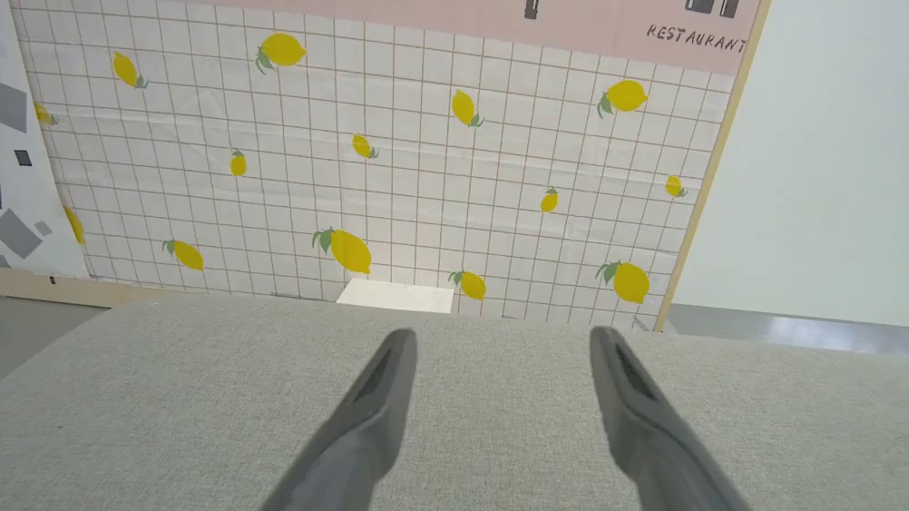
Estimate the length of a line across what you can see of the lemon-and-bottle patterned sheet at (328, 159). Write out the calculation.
Physical span ≈ 123.9 cm
Opposite edges: (45, 132), (694, 196)
Apparent span = sqrt((694 - 45)^2 + (196 - 132)^2) = 652 px
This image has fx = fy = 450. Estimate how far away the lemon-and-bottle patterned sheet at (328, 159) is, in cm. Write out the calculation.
Depth = focal length * physical span / apparent span = 450 * 123.9 / 652 = 85.5 cm
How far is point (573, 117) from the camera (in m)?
0.796
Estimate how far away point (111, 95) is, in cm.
77.4
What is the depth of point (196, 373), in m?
0.322
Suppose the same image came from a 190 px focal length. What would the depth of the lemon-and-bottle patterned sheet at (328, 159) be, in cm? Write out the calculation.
Depth = focal length * physical span / apparent span = 190 * 123.9 / 652 = 36.1 cm
